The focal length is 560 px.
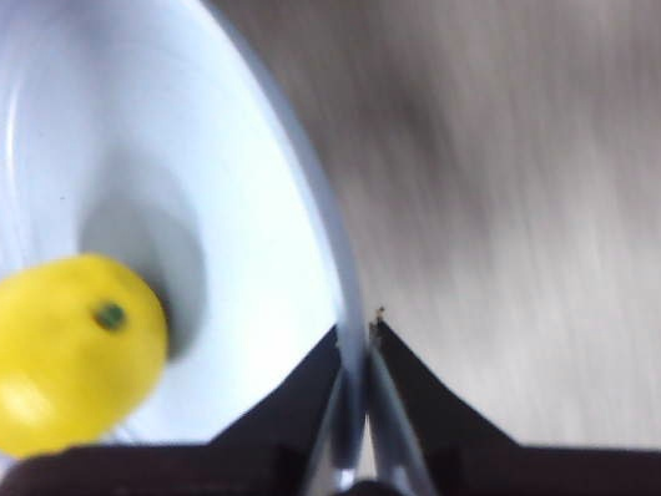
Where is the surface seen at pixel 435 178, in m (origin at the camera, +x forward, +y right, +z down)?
(0.190, 0.036, -0.024)

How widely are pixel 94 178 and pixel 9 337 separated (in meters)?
0.056

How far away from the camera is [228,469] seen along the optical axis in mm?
57

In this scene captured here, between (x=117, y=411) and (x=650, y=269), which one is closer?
(x=650, y=269)

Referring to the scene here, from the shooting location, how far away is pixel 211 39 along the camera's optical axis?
139 millimetres

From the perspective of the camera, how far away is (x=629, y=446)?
175 millimetres

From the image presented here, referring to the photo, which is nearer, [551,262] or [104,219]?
[551,262]

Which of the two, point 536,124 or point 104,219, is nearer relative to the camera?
point 536,124

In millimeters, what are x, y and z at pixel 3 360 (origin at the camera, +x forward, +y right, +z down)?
(165, -92, 32)

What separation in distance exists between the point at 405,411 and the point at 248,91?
0.068m

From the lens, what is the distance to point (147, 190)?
0.181 m

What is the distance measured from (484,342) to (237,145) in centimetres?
10.9

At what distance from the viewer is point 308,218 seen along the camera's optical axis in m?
0.110

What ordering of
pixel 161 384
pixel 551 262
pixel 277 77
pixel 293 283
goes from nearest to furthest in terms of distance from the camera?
1. pixel 293 283
2. pixel 551 262
3. pixel 161 384
4. pixel 277 77

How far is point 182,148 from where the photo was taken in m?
0.165

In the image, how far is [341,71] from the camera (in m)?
0.201

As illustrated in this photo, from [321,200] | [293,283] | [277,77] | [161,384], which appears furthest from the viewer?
[277,77]

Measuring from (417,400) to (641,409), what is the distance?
0.374ft

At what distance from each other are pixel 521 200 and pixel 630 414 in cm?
7.4

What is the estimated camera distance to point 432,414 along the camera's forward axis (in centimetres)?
8.8

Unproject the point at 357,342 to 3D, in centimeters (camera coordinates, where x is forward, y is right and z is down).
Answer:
(11.1, 0.5, 1.9)

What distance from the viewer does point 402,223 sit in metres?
0.203

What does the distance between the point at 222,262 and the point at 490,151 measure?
0.090 metres
